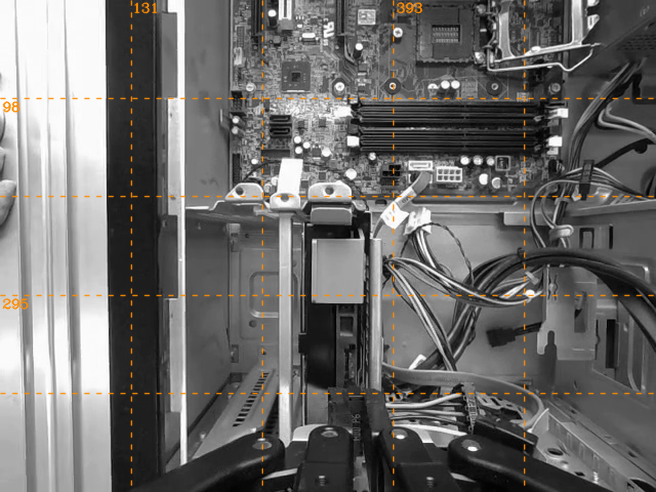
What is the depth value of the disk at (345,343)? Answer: Roughly 168mm.
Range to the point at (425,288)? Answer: Roughly 312mm.
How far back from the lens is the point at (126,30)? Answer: Roughly 145mm.
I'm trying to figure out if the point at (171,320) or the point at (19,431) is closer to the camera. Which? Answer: The point at (171,320).
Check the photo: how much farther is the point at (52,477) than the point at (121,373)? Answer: Roughly 184mm.
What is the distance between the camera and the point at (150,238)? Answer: Roughly 148mm.
